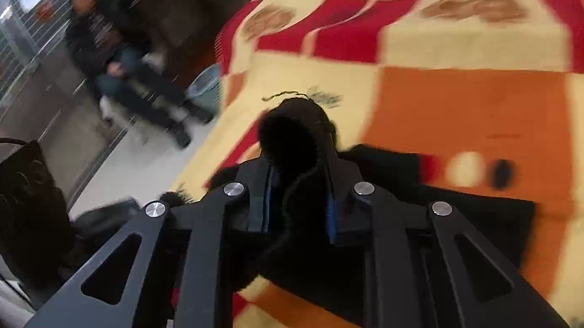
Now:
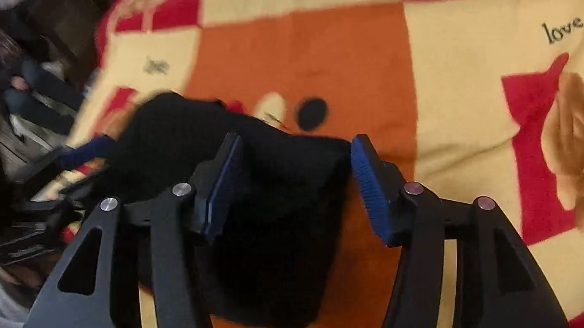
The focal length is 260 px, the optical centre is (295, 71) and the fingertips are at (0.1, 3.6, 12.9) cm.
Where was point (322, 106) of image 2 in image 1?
[508, 167]
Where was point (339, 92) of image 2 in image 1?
[524, 157]
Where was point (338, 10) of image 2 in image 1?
[520, 73]
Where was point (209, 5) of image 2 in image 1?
[393, 47]
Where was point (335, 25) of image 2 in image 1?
[518, 88]
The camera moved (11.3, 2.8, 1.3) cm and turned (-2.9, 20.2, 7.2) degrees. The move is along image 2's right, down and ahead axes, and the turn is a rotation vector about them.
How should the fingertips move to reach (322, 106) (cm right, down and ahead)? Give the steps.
Match in image 1: (508, 167)
Lens distortion: too large to triangulate
Estimated depth ≈ 21.4 cm
Right of the camera = (x - centre x) × depth / focal length = (322 - 295) × 21.4 / 260 = 2.2 cm
Down from the camera = (y - centre y) × depth / focal length = (106 - 71) × 21.4 / 260 = 2.9 cm
From the fingertips = (right, down, depth) - fingertips = (2.2, 2.9, 21.4) - (0.1, 3.6, 12.9) = (2.1, -0.7, 8.5) cm
Between the fingers? no
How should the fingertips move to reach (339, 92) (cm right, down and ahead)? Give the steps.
Match in image 1: (524, 157)
Lens distortion: too large to triangulate
Estimated depth ≈ 21.6 cm
Right of the camera = (x - centre x) × depth / focal length = (339 - 295) × 21.6 / 260 = 3.7 cm
Down from the camera = (y - centre y) × depth / focal length = (92 - 71) × 21.6 / 260 = 1.7 cm
From the fingertips = (right, down, depth) - fingertips = (3.7, 1.7, 21.6) - (0.1, 3.6, 12.9) = (3.6, -1.9, 8.7) cm
Between the fingers? no
